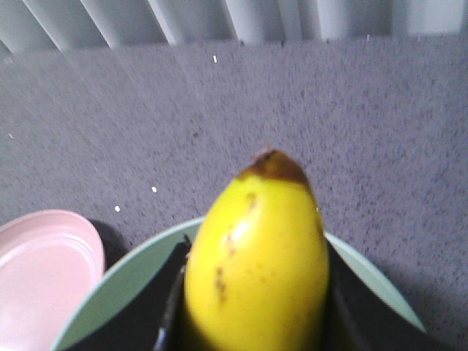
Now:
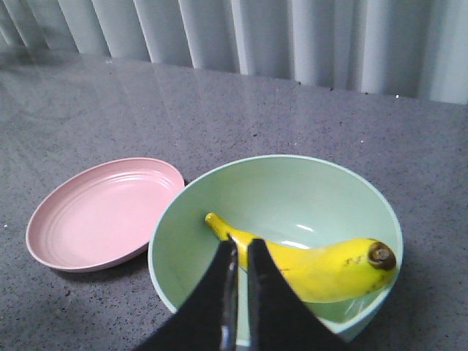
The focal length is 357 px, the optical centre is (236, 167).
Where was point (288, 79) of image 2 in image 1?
[227, 39]
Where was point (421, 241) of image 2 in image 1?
[451, 278]
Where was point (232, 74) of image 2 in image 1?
[156, 46]
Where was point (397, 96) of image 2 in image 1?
[368, 36]
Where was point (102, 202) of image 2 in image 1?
[3, 288]
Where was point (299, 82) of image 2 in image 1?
[241, 42]
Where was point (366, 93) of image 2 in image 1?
[328, 40]
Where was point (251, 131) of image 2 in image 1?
[190, 130]
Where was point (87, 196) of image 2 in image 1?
out of view
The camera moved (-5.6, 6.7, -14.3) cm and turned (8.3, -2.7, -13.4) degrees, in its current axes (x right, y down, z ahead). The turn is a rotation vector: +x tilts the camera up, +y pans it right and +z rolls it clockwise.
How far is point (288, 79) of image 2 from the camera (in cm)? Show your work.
Same point in image 1: (227, 39)
Lens distortion: small
Without the rotation = (227, 39) rotated by (-8.3, 2.7, 13.4) degrees = (267, 98)
Parallax in x = 267 - 288 = -21 px
Pixels from centre = 267 - 236 = 31 px
Depth = (focal length * move right - pixels from centre * move ahead) / parallax = (357 * (-5.6) - 31 * (-14.3)) / (-21) = (-1999.2 - (-443.3)) / (-21) = -1555.9 / (-21) = 74.1 cm
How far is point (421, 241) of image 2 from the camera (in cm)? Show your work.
Same point in image 1: (451, 278)
Lens distortion: small
Without the rotation = (451, 278) rotated by (-8.3, 2.7, 13.4) degrees = (449, 397)
Parallax in y = 397 - 241 = 156 px
Pixels from centre = 397 - 167 = 230 px
Depth = (focal length * move down - pixels from centre * move ahead) / parallax = (357 * 6.7 - 230 * (-14.3)) / 156 = (2391.9 - (-3289)) / 156 = 5680.9 / 156 = 36.4 cm
